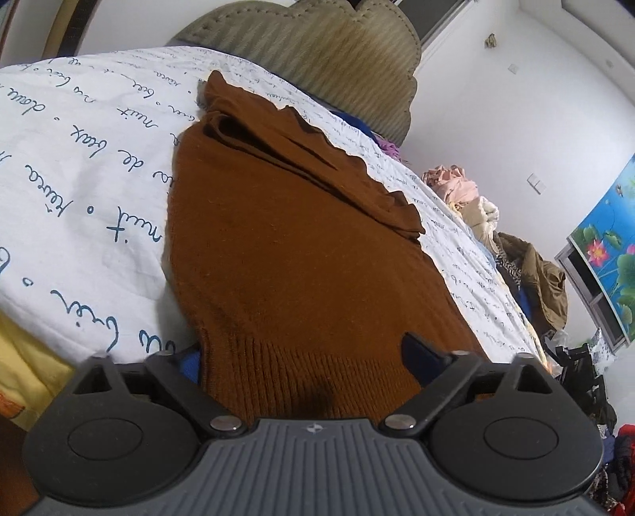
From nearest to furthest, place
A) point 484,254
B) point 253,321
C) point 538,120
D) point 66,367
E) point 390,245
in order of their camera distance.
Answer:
point 66,367 → point 253,321 → point 390,245 → point 484,254 → point 538,120

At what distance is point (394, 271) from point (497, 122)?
2479 mm

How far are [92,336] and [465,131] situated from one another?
2.714 meters

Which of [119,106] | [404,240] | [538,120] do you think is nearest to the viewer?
[119,106]

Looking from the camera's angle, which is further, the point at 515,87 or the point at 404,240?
the point at 515,87

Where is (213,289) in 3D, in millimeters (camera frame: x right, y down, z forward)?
(-55, 15, 160)

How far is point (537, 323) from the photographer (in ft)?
3.701

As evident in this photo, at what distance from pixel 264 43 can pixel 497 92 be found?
6.739 feet

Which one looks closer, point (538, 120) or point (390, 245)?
point (390, 245)

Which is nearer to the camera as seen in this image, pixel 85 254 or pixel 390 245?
pixel 85 254

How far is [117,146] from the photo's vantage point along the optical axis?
0.582ft

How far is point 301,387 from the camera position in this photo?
149 millimetres

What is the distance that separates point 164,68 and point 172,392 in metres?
0.427

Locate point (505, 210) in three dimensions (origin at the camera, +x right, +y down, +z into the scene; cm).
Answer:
(155.6, -41.5, 202.2)

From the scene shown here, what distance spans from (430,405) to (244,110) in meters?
0.434

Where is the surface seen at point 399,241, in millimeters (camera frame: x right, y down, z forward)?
(127, -31, 428)

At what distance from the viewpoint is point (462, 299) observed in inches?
17.98

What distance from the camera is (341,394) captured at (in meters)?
0.162

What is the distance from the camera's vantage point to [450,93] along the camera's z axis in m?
2.128

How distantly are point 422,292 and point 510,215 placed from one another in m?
2.234

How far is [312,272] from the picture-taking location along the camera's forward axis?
238mm

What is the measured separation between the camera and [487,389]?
79 millimetres

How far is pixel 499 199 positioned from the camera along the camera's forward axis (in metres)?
2.039
